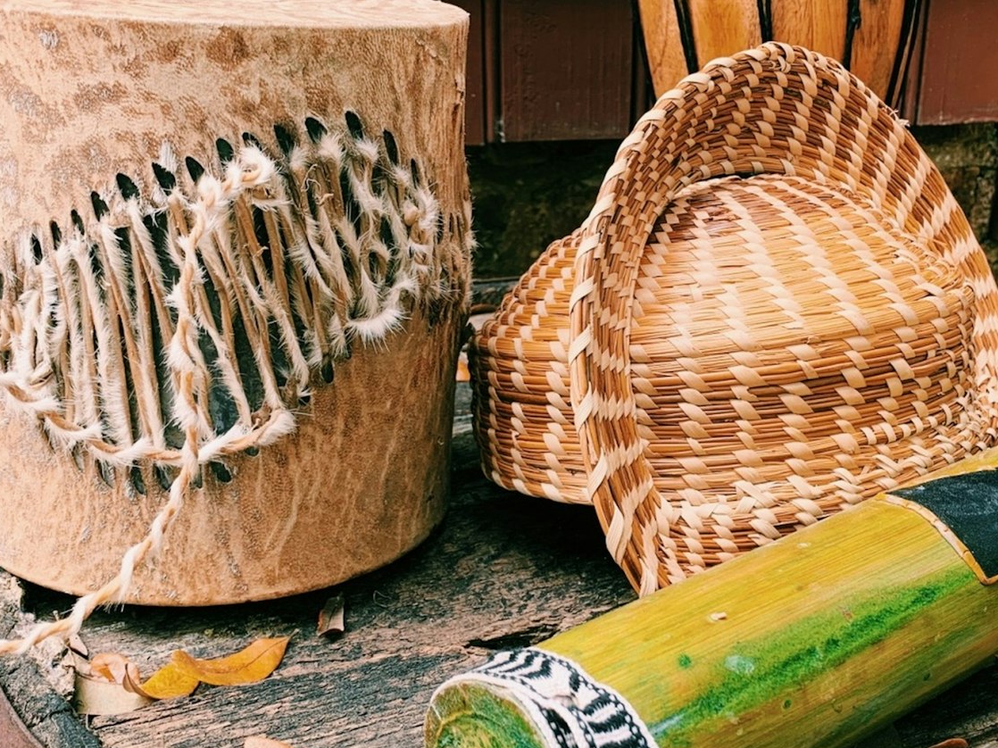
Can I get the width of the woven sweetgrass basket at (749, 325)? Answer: about 233 mm
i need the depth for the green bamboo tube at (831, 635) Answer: about 750 mm
